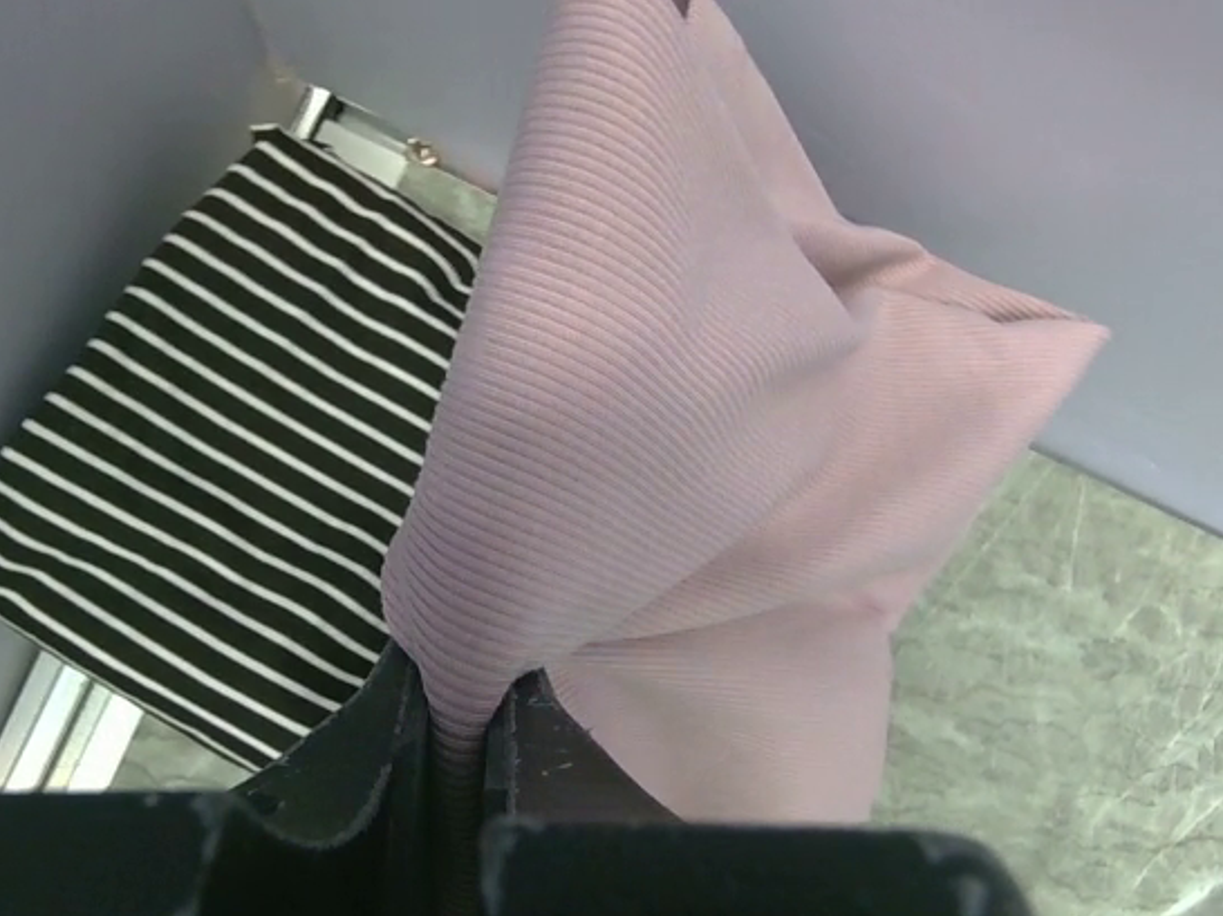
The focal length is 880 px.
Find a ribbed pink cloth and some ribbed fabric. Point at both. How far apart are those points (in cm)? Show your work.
Ribbed pink cloth: at (661, 343), depth: about 11.8 cm
Ribbed fabric: at (193, 507), depth: about 24.4 cm
Gap in the image plane: about 11.0 cm
Depth gap = 24.4 - 11.8 = 12.6 cm
Straight-line distance = sqrt(gap in the image plane^2 + depth gap^2) = sqrt(11.0^2 + 12.6^2) = 16.7 cm
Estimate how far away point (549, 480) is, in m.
0.113
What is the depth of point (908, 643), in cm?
29.1
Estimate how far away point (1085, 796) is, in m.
0.293
